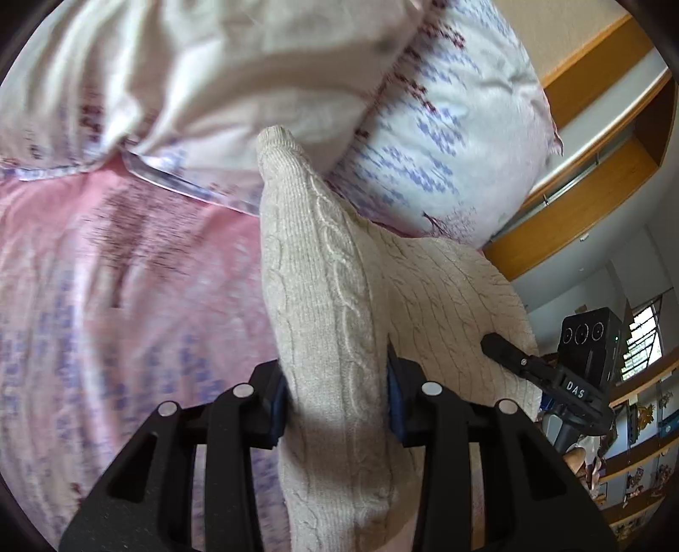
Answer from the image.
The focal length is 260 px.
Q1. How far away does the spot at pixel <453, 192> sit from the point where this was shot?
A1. 31.1 cm.

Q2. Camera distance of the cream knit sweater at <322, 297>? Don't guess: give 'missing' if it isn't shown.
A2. 9.6 cm.

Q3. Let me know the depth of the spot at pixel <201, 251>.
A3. 18.9 cm.

